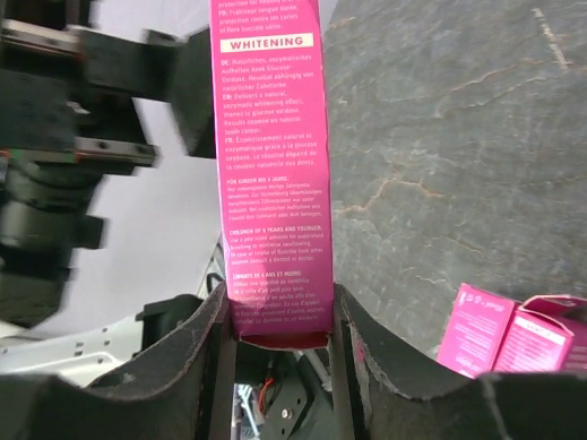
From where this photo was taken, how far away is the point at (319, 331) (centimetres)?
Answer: 12.5
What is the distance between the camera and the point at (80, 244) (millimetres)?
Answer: 302
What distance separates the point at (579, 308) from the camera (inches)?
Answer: 9.5
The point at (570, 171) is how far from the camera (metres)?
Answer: 0.268
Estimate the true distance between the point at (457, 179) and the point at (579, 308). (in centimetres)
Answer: 13.4
